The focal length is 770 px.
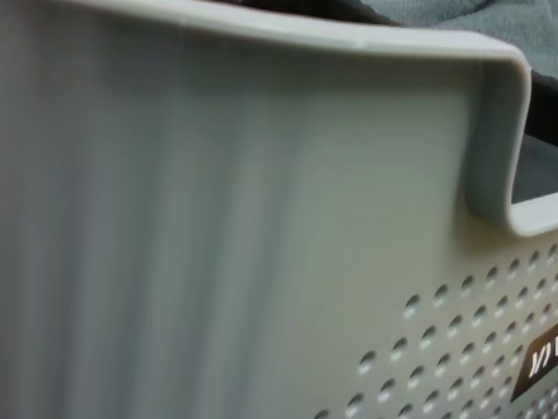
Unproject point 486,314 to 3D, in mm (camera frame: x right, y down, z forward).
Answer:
(48, 24, 177)

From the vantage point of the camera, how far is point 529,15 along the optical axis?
32.4 cm

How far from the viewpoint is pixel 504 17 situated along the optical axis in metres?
0.316

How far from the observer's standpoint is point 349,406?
0.146 metres

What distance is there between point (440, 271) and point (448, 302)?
0.012 m

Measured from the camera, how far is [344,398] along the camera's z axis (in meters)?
0.144

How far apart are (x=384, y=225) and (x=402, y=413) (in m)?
0.056

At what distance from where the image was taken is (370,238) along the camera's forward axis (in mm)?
127

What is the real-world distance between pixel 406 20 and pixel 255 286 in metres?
0.208

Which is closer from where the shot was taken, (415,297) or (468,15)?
(415,297)

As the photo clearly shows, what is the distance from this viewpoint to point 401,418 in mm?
166

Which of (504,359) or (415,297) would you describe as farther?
(504,359)

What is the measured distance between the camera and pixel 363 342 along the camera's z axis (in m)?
0.140

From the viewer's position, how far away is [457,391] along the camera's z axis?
0.183 meters

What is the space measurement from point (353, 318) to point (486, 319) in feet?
0.187

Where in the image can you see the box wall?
(221, 243)

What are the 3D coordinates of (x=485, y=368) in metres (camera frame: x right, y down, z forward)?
(0.051, 0.040, 0.191)

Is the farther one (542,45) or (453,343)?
(542,45)
